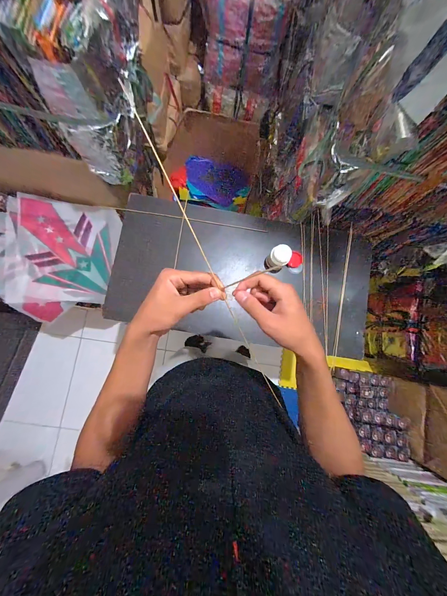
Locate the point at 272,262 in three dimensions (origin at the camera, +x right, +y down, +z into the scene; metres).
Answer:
(0.143, -0.103, 0.653)

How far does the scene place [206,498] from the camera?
0.337m

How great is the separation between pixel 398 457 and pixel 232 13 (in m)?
2.160

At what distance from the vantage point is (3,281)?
2.984 ft

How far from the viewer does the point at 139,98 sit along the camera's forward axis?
70.0cm

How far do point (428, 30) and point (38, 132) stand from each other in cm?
91.5

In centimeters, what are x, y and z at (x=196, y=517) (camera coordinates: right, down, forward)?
(-3.8, 31.2, 32.2)

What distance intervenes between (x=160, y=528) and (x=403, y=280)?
4.953 ft

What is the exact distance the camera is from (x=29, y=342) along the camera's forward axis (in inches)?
52.13

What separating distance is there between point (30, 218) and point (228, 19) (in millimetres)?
1204

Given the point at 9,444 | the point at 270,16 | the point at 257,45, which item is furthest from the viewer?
the point at 9,444

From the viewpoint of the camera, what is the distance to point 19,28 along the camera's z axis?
1.300ft

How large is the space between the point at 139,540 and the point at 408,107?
818 millimetres

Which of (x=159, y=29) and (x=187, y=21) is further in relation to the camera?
(x=187, y=21)

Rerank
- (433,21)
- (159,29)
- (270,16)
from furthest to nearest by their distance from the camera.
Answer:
(270,16) > (159,29) > (433,21)

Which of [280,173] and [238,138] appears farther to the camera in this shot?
[238,138]

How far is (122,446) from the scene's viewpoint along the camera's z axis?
13.01 inches

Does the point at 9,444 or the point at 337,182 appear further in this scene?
the point at 9,444

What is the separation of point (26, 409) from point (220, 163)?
191.0cm

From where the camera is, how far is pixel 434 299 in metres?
1.058

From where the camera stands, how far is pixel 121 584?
266 mm

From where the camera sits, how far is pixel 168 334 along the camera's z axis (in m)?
1.425

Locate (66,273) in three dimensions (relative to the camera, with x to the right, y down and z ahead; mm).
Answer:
(-656, -100, 943)
